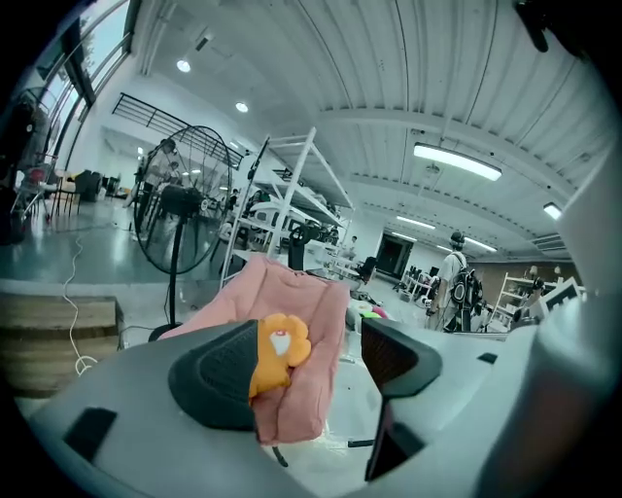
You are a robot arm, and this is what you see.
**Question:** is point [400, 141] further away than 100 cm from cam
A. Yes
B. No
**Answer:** A. Yes

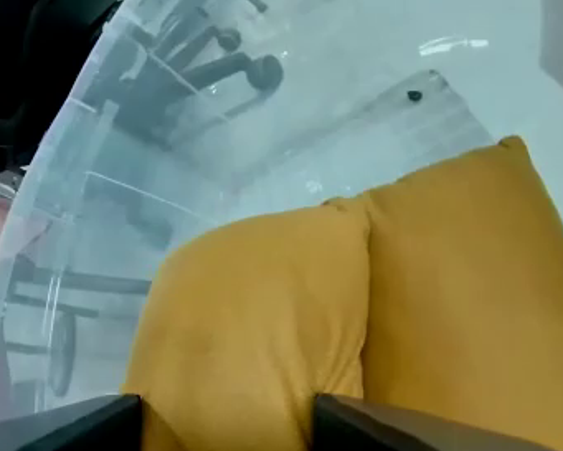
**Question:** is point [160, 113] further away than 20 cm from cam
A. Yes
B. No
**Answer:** A. Yes

